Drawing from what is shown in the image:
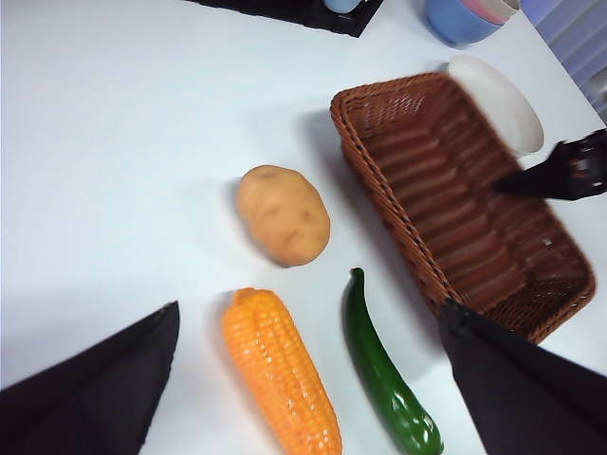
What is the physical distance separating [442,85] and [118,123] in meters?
0.355

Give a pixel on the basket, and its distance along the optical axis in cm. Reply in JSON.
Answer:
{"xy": [455, 190], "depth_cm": 50.9}

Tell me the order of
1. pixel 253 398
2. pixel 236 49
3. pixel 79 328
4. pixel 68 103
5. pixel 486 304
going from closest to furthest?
pixel 79 328 → pixel 253 398 → pixel 68 103 → pixel 486 304 → pixel 236 49

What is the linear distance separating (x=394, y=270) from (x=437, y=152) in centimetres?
17.9

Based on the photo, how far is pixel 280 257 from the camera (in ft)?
1.150

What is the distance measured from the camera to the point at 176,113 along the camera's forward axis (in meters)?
0.412

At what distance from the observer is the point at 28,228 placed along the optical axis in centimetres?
30.2

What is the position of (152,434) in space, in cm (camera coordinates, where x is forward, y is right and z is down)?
(27.6, -10.1, 13.2)

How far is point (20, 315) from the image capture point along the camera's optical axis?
275mm

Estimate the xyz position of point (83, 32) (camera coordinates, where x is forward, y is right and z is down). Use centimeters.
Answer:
(40.9, -21.4, -18.5)

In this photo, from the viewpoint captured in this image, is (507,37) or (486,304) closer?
(486,304)

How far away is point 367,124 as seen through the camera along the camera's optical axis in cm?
49.6

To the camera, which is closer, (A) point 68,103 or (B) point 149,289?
(B) point 149,289

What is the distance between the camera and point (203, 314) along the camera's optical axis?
328mm

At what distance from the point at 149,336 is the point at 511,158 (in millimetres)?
455

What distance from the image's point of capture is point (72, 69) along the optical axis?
38.3 cm

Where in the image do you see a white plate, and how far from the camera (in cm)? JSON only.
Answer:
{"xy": [498, 100], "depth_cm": 74.9}

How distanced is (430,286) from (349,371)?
0.098m

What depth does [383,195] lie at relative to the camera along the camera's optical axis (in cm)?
37.8

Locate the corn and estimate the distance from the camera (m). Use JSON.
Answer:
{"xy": [280, 374], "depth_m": 0.281}
